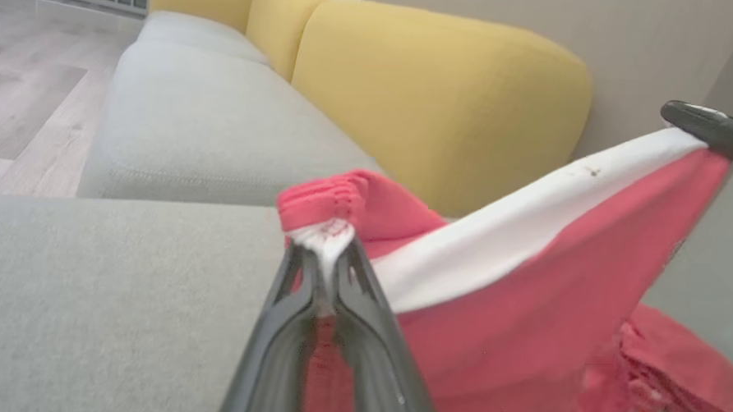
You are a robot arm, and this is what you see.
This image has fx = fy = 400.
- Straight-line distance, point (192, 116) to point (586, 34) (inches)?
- approximately 33.1 inches
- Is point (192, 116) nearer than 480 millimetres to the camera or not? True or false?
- false
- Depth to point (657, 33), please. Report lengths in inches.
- approximately 30.6 inches
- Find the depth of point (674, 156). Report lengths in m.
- approximately 0.211 metres
